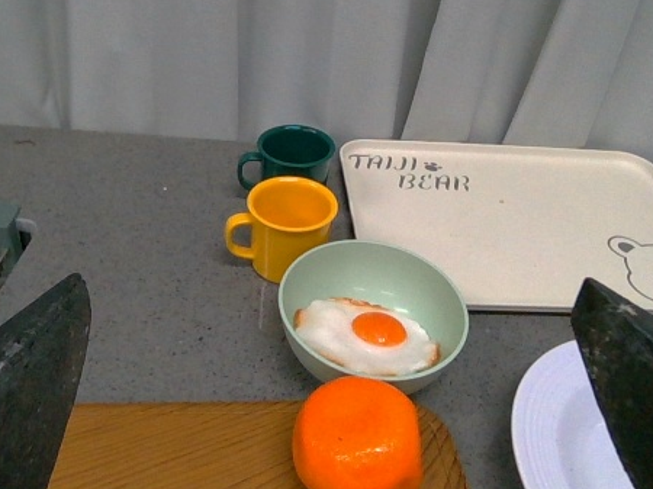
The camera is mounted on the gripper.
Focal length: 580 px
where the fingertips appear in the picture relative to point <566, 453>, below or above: Above.
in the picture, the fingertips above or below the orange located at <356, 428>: Above.
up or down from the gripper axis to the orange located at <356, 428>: Down.
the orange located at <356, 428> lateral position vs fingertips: Right: 0.03m.
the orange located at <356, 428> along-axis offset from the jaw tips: 0.13m.
